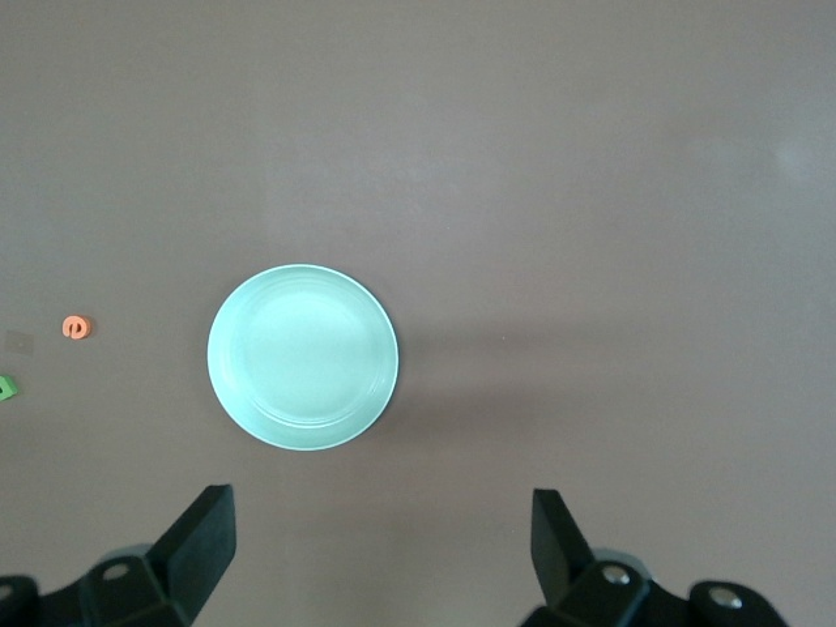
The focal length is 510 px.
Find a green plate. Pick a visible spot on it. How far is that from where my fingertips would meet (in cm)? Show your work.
Where the fingertips would meet: pixel (388, 499), depth ~ 16.4 cm
Green plate: pixel (302, 355), depth ~ 54.6 cm
Ahead = object depth - fingertip depth = 54.6 - 16.4 = 38.2 cm
Right of the fingertips ~ -11.8 cm
Down from the fingertips ~ -1.6 cm
Straight-line distance = sqrt(ahead**2 + right**2 + down**2) = sqrt(38.2**2 + (-11.8)**2 + (-1.6)**2) = 40.0 cm
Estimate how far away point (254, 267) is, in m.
0.54
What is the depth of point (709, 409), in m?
0.56
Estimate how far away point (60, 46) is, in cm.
51.0
